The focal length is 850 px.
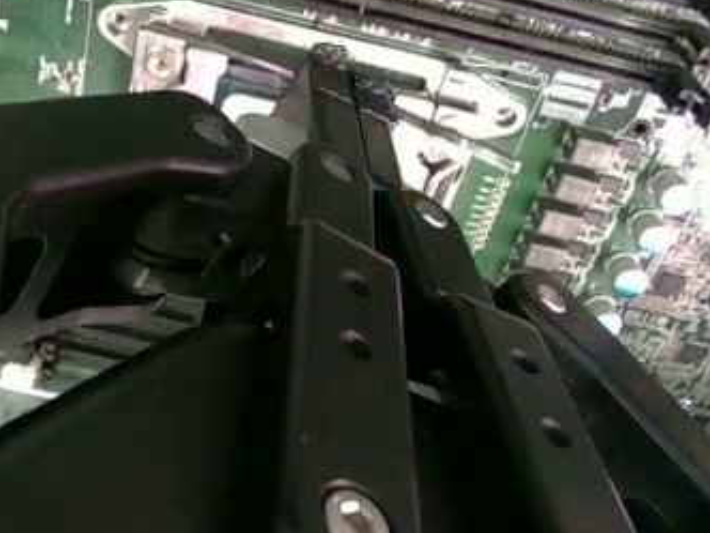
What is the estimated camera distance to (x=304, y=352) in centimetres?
7.8

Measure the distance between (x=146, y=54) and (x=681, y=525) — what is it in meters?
0.144

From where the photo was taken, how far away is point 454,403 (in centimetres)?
9.5

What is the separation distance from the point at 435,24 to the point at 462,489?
12.5 centimetres

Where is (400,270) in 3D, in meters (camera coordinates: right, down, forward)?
(0.006, 0.000, 0.114)

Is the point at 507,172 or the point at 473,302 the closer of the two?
the point at 473,302

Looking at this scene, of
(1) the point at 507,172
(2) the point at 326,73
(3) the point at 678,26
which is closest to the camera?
(2) the point at 326,73

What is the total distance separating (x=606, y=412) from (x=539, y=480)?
3.3 centimetres

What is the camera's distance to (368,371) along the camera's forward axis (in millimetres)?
81

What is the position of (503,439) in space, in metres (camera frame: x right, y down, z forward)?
(0.014, 0.016, 0.085)

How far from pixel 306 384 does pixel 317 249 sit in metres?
0.023

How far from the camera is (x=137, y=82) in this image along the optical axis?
0.643 ft

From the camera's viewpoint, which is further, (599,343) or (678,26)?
(678,26)

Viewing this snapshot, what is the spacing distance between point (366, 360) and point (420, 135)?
0.127 m

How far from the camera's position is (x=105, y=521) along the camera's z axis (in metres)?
0.063

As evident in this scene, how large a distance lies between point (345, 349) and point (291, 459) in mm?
17

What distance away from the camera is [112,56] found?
194mm

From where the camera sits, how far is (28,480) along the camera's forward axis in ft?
0.205

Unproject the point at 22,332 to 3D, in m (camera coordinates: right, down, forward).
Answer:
(-0.038, 0.008, 0.094)

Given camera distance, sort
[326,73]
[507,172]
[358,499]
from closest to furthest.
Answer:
1. [358,499]
2. [326,73]
3. [507,172]

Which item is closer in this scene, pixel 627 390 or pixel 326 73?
pixel 627 390

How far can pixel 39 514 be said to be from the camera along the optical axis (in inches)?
2.40

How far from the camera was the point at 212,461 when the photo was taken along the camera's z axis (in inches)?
2.88
